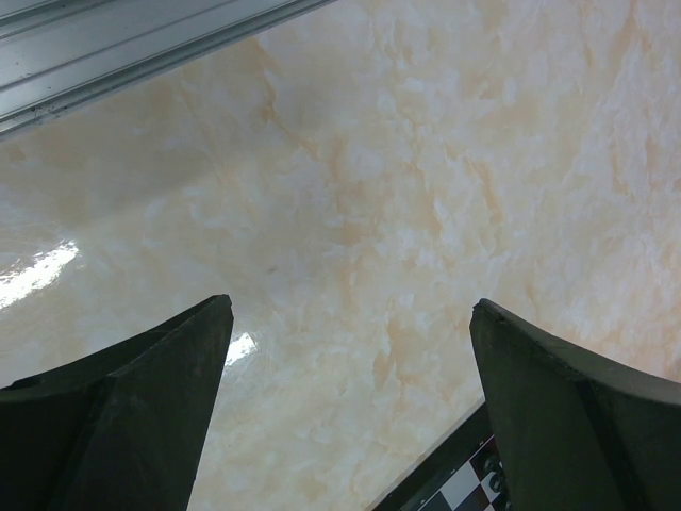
distance from camera to the surface at (431, 233) in m? Answer in a sentence.
The surface at (431, 233) sits about 0.273m away.
The surface at (601, 451) and the surface at (342, 49): which is further from the camera? Tell me briefly.
The surface at (342, 49), by depth.
Give me the depth of the surface at (98, 408). Answer in m. Tell me briefly.
Roughly 0.073m.
How much distance separates the camera from the surface at (246, 409) in m? Tell me briefly.
Estimated at 0.238m.
Please give distance of the surface at (601, 451) from the surface at (73, 353). Answer in m. Tell me briefly.
roughly 0.207m
How far do you reckon the surface at (431, 233) is from the surface at (342, 49) in m? Answer in a sentence.
It comes to 0.124m.
Taking depth into account, what's the distance between the surface at (98, 408) and the surface at (246, 409) in m? Tell me briefly.
Straight line: 0.176m.
What's the depth to the surface at (73, 353) in m? Tell me briefly.
0.190m.
